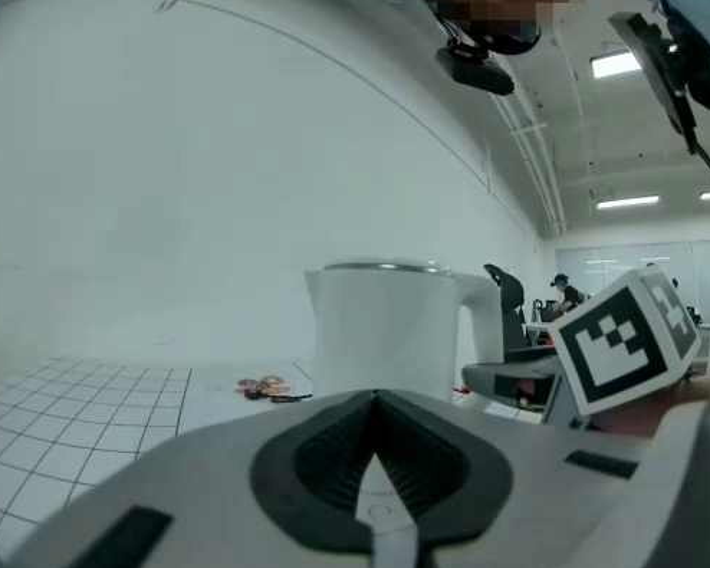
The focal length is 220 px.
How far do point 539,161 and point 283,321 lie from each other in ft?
9.575

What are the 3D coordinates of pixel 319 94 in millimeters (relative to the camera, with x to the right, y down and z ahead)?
(-179, -891, 836)

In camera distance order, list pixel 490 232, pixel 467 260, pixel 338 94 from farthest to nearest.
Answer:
pixel 490 232 → pixel 467 260 → pixel 338 94

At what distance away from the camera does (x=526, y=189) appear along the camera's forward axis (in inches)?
107.04

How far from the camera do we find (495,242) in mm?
1824

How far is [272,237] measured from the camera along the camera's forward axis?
0.747m

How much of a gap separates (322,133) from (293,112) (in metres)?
0.151

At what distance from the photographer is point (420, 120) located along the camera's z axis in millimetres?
1236

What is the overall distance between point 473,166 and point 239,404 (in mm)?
2222

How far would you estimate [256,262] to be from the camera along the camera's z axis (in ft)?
2.353

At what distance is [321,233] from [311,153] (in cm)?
34.8

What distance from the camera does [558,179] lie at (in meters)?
2.690

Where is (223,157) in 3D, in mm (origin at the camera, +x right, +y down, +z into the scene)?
(-463, -440, 644)

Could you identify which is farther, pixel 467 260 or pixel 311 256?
pixel 467 260

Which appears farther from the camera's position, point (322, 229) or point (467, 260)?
point (467, 260)

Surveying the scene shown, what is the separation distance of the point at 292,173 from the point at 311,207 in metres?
0.154

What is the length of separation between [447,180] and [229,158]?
1.345 metres

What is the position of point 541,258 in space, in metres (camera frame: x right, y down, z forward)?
(3.323, -0.486, 3.116)

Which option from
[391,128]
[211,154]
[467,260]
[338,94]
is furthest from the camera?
[467,260]

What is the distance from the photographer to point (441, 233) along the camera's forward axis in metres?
1.310

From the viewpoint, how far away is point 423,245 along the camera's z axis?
120.1 cm

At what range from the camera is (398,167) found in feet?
3.615

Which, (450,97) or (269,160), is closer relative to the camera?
(269,160)
